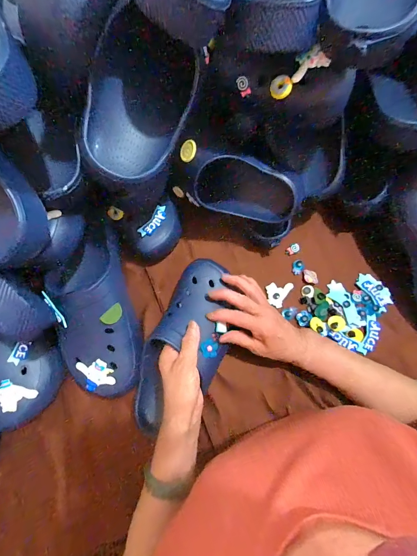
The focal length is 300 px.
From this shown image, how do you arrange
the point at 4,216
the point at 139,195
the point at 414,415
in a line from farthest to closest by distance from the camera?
the point at 139,195, the point at 414,415, the point at 4,216

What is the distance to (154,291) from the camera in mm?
498

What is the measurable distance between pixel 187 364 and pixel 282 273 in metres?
0.238

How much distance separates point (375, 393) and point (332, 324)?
0.107 m

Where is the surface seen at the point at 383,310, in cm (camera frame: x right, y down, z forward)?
(27.9, 5.1, 47.2)

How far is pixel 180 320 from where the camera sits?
0.412m

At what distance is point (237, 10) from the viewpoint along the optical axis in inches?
11.75

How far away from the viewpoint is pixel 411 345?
1.570 feet

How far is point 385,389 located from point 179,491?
300mm

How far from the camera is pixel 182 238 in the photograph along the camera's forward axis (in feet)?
1.682

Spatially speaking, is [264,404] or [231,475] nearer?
[231,475]

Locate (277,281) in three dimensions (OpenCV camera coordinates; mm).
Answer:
(119, 7, 508)

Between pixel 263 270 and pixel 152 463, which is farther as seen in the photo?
pixel 263 270

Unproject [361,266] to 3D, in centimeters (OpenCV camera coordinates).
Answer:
(26.0, -1.9, 50.3)

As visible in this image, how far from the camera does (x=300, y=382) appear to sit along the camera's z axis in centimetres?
45.2

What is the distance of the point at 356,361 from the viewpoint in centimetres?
42.7

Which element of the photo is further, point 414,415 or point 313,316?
point 313,316

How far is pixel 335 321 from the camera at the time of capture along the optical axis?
464 millimetres

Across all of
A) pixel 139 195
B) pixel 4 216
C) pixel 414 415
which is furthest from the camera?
pixel 139 195

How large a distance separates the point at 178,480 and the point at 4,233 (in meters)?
0.363

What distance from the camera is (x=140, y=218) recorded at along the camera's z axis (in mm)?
483

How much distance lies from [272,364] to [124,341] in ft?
0.748

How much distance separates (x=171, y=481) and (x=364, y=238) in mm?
462
